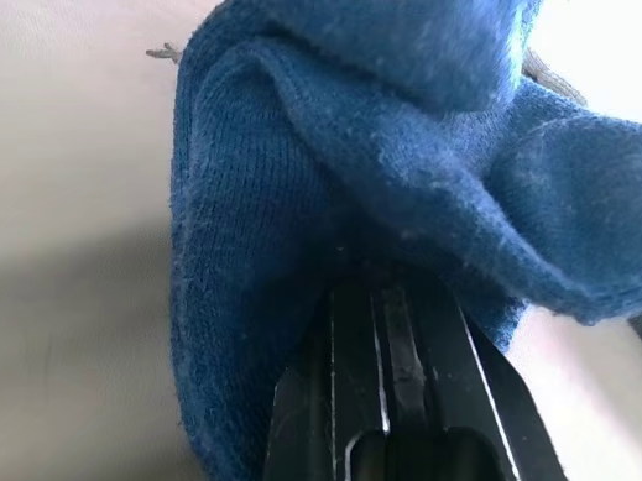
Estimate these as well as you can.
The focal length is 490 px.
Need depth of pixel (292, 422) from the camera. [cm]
Pixel (292, 422) sits about 6.0 centimetres away.
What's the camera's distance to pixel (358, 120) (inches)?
Estimated at 2.6 inches.
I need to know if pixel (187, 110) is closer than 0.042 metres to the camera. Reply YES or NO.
NO
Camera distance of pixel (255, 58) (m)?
Depth: 0.070 metres.
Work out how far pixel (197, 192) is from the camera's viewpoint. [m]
Roughly 0.079 metres from the viewpoint.
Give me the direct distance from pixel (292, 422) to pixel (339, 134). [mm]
About 38 millimetres apart.
